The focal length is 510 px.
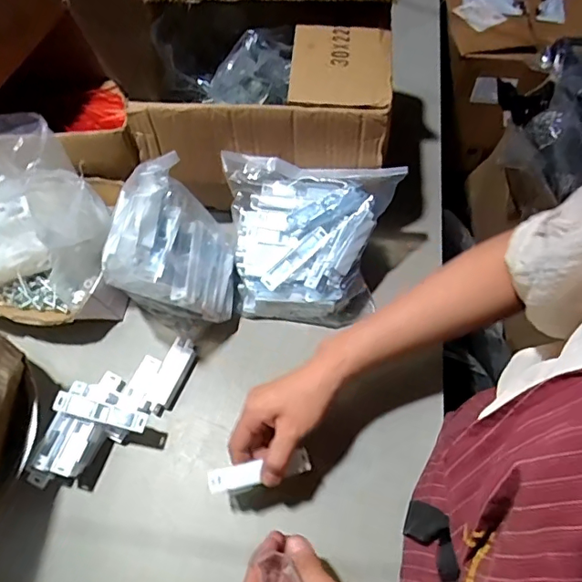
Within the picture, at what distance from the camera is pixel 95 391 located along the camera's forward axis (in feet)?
1.851

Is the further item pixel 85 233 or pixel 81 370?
pixel 81 370

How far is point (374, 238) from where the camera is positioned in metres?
0.686

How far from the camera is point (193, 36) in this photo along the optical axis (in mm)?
652

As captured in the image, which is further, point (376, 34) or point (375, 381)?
point (375, 381)

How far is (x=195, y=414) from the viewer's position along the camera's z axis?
1.943 feet

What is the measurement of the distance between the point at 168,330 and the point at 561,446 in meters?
0.478

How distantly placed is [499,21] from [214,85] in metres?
0.775

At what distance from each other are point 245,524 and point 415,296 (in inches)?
11.51

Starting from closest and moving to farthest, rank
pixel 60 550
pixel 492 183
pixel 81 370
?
pixel 60 550 → pixel 81 370 → pixel 492 183

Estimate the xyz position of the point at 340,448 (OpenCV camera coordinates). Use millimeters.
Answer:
(63, 199, 649)

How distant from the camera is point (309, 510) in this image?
54.3 centimetres

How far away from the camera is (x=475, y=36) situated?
103.2 cm

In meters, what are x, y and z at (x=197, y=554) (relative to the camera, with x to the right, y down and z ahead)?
(-0.095, 0.268, 0.521)

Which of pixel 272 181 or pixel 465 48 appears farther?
pixel 465 48

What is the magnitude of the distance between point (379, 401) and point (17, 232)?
1.616 ft

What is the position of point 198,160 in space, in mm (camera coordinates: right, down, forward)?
(-111, -157, 614)

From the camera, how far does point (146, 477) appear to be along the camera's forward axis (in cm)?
55.4

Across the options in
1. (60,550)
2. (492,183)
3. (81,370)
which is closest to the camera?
(60,550)

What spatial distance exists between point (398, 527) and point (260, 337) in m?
0.260

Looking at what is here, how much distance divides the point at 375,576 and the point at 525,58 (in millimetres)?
958

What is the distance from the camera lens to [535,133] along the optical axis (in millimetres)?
737

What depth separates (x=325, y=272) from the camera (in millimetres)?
589
